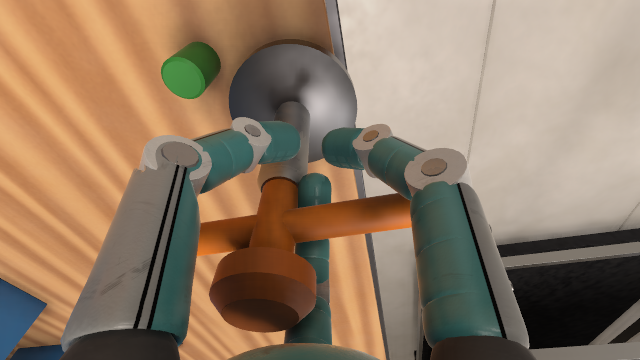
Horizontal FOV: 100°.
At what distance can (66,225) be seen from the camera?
13.15 inches

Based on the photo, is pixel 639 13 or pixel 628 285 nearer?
pixel 639 13

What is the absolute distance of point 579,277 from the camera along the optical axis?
1.747 m

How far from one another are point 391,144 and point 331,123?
0.130 metres

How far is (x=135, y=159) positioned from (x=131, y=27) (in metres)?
0.126

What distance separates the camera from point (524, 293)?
1881 mm

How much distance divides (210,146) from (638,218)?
7.838 feet

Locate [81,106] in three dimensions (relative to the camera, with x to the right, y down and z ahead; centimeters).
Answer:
(-20.5, -6.3, 23.4)

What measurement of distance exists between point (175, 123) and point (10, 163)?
186 millimetres

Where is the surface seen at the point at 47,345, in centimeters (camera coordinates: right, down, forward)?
(-59.2, 35.9, 59.0)

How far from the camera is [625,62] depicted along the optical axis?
1007mm

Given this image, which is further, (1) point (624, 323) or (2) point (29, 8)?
(1) point (624, 323)

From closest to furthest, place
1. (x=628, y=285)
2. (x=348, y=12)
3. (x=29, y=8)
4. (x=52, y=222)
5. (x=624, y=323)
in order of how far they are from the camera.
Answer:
(x=29, y=8) < (x=52, y=222) < (x=348, y=12) < (x=628, y=285) < (x=624, y=323)

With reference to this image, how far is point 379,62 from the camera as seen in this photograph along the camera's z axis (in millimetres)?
1006

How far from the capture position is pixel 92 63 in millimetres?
211

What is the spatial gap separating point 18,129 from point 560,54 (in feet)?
4.684

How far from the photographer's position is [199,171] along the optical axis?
0.077 m

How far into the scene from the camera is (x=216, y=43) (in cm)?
20.1

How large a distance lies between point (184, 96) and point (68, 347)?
171mm

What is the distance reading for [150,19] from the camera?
0.191 m

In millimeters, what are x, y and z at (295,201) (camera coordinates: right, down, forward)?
(-12, 11, 138)

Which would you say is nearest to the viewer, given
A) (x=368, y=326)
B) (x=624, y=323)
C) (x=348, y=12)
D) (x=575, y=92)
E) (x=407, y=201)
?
(x=407, y=201)

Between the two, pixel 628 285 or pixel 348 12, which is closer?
pixel 348 12
